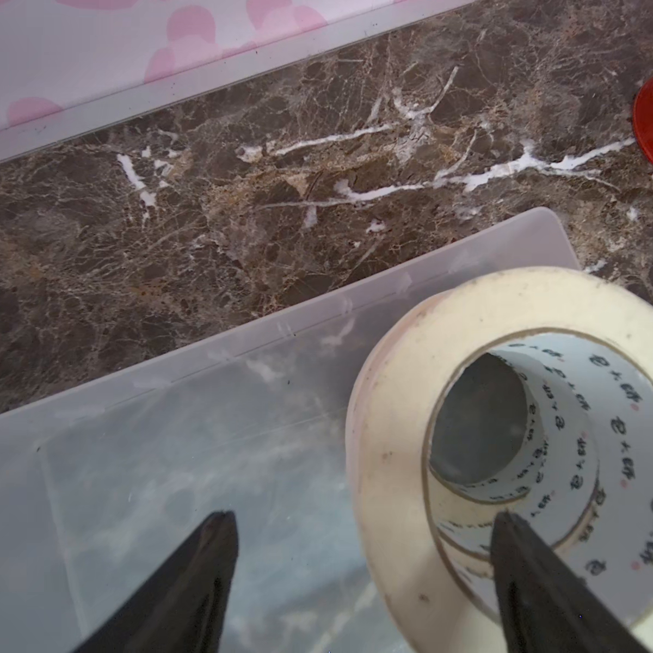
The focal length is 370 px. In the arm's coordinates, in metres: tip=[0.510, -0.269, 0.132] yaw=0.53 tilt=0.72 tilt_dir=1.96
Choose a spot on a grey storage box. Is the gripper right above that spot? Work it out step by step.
Grey storage box: at (135, 481)
Where the gripper would land: (365, 531)
Gap right in the picture ≈ -0.106 m
Gap up in the picture ≈ -0.001 m
Picture right, in the arm's axes = (cos(yaw), sin(yaw)) = (cos(0.53), sin(0.53)) = (0.863, 0.506)
Picture up, in the arm's axes = (-sin(yaw), cos(yaw)) = (-0.506, 0.863)
Move = gap right * picture right + gap up * picture up = -0.106 * (0.863, 0.506) + (-0.001) * (-0.506, 0.863) = (-0.091, -0.054) m
Target = tip + move = (0.510, -0.269) + (-0.091, -0.054) = (0.419, -0.323) m
Distance to move = sqrt((-0.091)^2 + (-0.054)^2) = 0.106 m
Lined up (within 0.02 m)? 0.106 >= 0.02, so no
